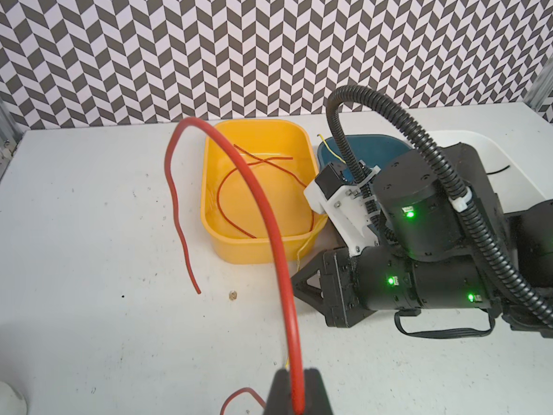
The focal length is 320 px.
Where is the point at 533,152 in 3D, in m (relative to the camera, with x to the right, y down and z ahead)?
(0.552, -0.112, 0.655)

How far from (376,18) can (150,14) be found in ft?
1.379

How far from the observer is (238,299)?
0.411 metres

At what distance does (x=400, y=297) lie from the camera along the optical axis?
0.855ft

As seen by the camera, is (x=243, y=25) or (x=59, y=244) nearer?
(x=59, y=244)

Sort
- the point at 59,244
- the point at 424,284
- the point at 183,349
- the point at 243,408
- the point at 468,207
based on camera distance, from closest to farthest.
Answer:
the point at 468,207, the point at 424,284, the point at 243,408, the point at 183,349, the point at 59,244

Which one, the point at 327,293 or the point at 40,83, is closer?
the point at 327,293

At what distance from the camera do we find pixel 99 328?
0.379m

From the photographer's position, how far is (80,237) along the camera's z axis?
1.526 feet

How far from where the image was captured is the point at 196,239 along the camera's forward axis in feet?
1.544

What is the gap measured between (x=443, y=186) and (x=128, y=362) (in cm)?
35.9

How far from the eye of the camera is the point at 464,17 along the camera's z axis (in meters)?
0.641

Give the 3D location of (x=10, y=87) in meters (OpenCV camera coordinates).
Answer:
(-0.472, -0.199, 0.577)

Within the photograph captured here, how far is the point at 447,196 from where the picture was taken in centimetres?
19.6

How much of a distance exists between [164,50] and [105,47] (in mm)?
98

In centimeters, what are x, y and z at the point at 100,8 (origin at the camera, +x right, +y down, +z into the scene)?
(-28.5, -30.3, 52.3)

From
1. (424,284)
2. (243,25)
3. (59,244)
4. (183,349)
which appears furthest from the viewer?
(243,25)

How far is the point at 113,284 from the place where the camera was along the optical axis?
41.8 cm

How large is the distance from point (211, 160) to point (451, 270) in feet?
1.317

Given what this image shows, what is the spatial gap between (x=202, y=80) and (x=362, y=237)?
1.566ft

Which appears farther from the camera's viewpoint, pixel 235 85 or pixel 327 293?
pixel 235 85

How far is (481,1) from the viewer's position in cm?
62.5

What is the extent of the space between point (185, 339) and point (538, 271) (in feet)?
1.130
